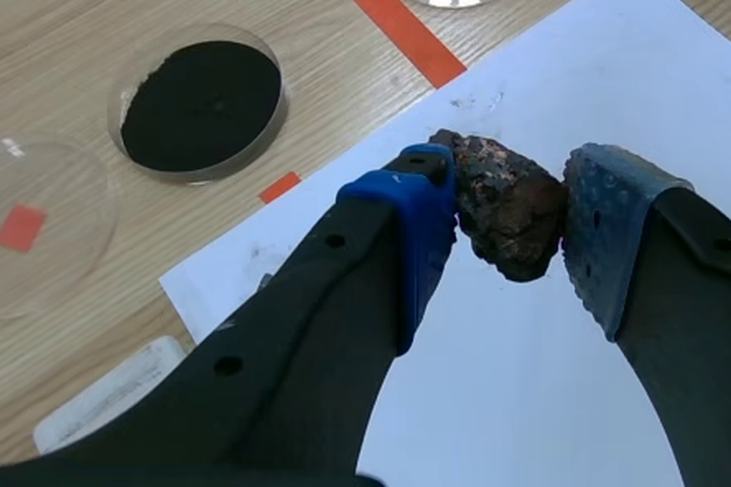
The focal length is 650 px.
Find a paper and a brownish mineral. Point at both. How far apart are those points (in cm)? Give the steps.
Paper: at (517, 446), depth ~ 25.4 cm
Brownish mineral: at (509, 199), depth ~ 11.9 cm
Gap across the image ~ 10.2 cm
Depth gap = 25.4 - 11.9 = 13.5 cm
Distance = sqrt(gap across the image**2 + depth gap**2) = sqrt(10.2**2 + 13.5**2) = 16.9 cm
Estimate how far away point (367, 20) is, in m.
0.352
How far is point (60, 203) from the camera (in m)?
0.309
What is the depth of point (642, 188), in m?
0.102
